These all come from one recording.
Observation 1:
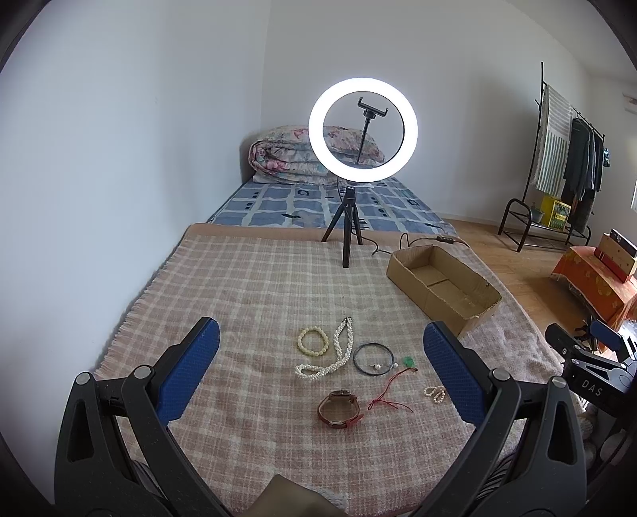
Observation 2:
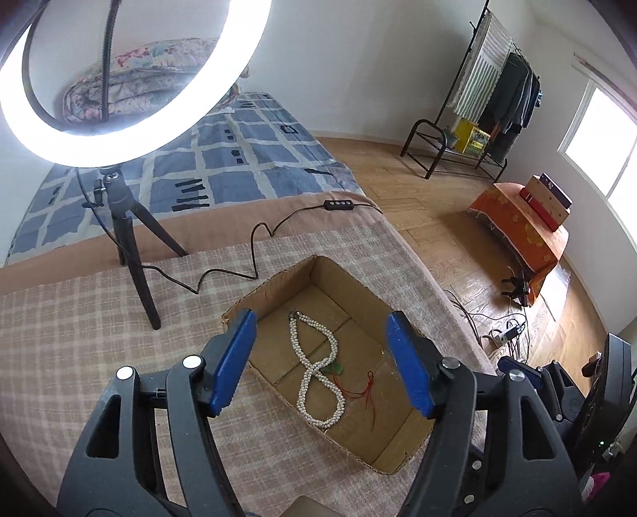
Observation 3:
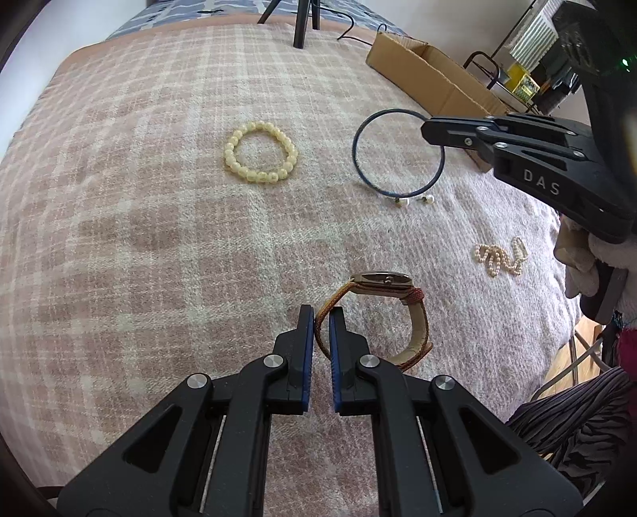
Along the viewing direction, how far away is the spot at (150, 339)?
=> 10.9 cm
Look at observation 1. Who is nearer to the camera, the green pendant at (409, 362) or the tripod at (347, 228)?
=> The green pendant
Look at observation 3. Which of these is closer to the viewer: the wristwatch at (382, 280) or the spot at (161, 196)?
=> The wristwatch at (382, 280)
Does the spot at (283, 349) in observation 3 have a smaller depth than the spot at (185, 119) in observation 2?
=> Yes
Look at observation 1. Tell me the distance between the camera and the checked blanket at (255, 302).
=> 47.6 cm
